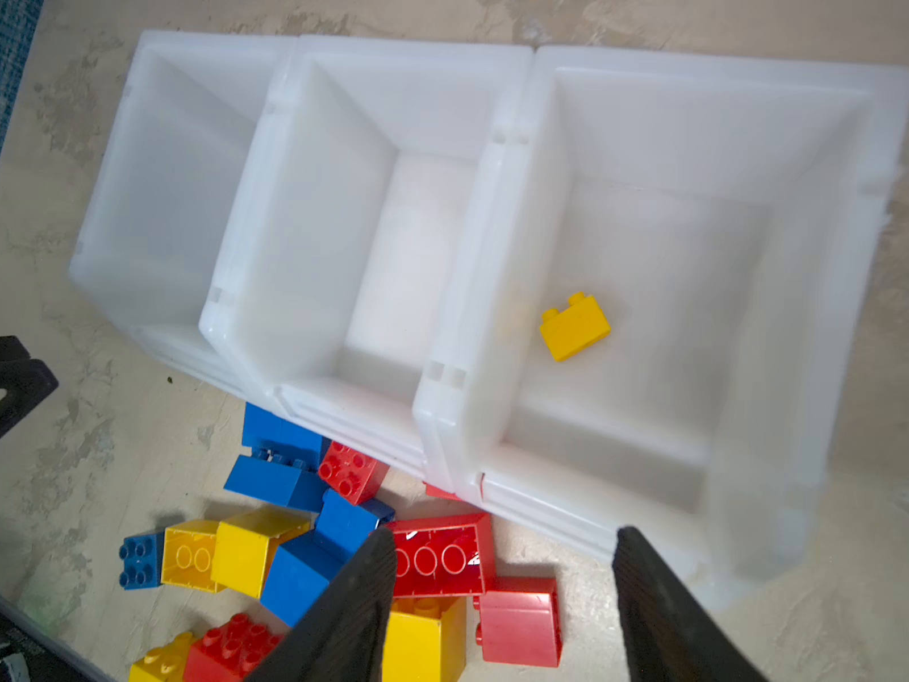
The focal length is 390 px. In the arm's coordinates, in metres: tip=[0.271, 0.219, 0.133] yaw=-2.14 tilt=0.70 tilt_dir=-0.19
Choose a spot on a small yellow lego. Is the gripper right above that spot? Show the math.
Small yellow lego: at (570, 330)
Where the gripper would land: (553, 491)
Error right in the image ≈ 0.007 m
Error up in the image ≈ 0.069 m
Image right, in the arm's axes = (cos(yaw), sin(yaw)) = (cos(-2.14), sin(-2.14)) = (-0.539, -0.842)
Image up, in the arm's axes = (-sin(yaw), cos(yaw)) = (0.842, -0.539)
Move = error right × image right + error up × image up = 0.007 × (-0.539, -0.842) + 0.069 × (0.842, -0.539) = (0.054, -0.043) m
New position = tip + move = (0.271, 0.219) + (0.054, -0.043) = (0.325, 0.176) m
Length of the move = √(0.054² + (-0.043)²) = 0.069 m
Lined up (within 0.02 m)? 0.069 ≥ 0.02, so no
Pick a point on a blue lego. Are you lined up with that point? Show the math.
Blue lego: at (142, 548)
Where the gripper would land: (553, 491)
Error right in the image ≈ -0.287 m
Error up in the image ≈ -0.054 m
Image right, in the arm's axes = (cos(yaw), sin(yaw)) = (cos(-2.14), sin(-2.14)) = (-0.539, -0.842)
Image up, in the arm's axes = (-sin(yaw), cos(yaw)) = (0.842, -0.539)
Move = error right × image right + error up × image up = -0.287 × (-0.539, -0.842) + (-0.054) × (0.842, -0.539) = (0.109, 0.271) m
New position = tip + move = (0.271, 0.219) + (0.109, 0.271) = (0.380, 0.490) m
Length of the move = √(0.109² + 0.271²) = 0.292 m
Lined up (within 0.02 m)? 0.292 ≥ 0.02, so no
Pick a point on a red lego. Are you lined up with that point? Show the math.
Red lego: at (520, 619)
Where the gripper would land: (553, 491)
Error right in the image ≈ -0.024 m
Error up in the image ≈ -0.065 m
Image right, in the arm's axes = (cos(yaw), sin(yaw)) = (cos(-2.14), sin(-2.14)) = (-0.539, -0.842)
Image up, in the arm's axes = (-sin(yaw), cos(yaw)) = (0.842, -0.539)
Move = error right × image right + error up × image up = -0.024 × (-0.539, -0.842) + (-0.065) × (0.842, -0.539) = (-0.042, 0.055) m
New position = tip + move = (0.271, 0.219) + (-0.042, 0.055) = (0.229, 0.274) m
Length of the move = √((-0.042)² + 0.055²) = 0.069 m
Lined up (within 0.02 m)? 0.069 ≥ 0.02, so no
